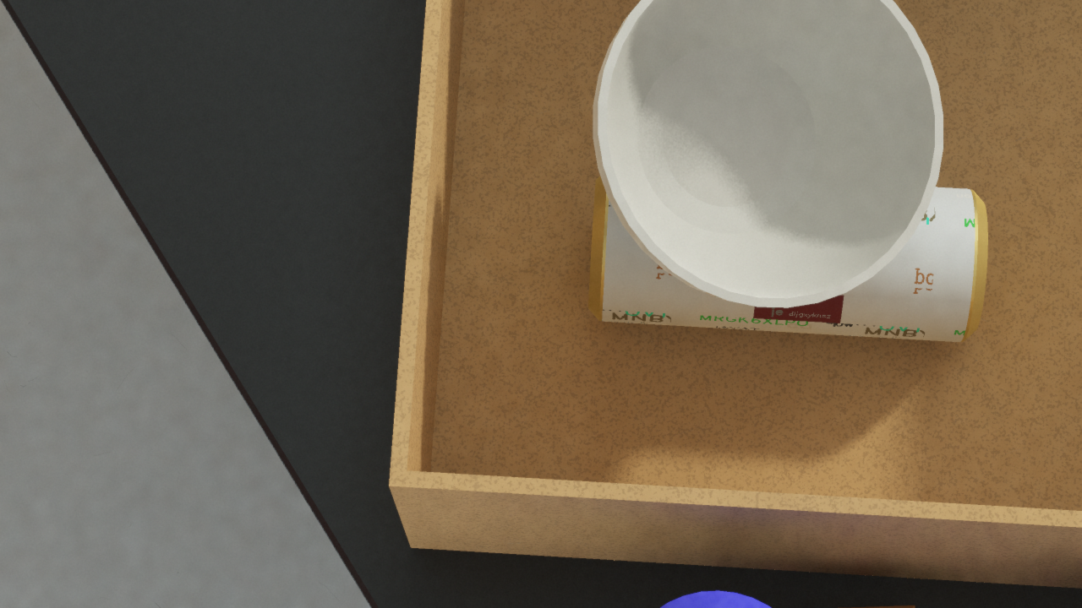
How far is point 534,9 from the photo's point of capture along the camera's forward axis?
102.0 centimetres

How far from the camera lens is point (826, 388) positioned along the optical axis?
98.4cm

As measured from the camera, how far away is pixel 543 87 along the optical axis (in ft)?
3.322

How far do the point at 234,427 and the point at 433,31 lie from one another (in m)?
1.019

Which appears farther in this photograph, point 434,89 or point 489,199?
point 489,199

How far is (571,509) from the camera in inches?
34.62

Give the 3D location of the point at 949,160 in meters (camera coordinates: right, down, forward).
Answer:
(0.147, -0.052, 1.004)

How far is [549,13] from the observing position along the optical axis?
3.345 ft

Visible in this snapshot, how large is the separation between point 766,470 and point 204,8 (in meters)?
0.266

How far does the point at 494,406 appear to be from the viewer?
0.984m

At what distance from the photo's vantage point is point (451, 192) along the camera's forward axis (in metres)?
1.003

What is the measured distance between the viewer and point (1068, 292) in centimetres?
99.2

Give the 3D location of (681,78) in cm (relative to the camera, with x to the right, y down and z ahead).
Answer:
(4.7, -7.6, 93.8)

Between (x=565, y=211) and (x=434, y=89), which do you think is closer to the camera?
(x=434, y=89)

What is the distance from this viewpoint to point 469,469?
979mm

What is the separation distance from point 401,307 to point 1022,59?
9.55 inches

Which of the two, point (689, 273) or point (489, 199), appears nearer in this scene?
point (689, 273)

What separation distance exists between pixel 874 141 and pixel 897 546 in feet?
0.448

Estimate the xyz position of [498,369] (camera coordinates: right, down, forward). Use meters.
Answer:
(-0.015, 0.023, 0.987)

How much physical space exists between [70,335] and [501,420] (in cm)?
96.9

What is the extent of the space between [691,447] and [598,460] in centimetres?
3.3
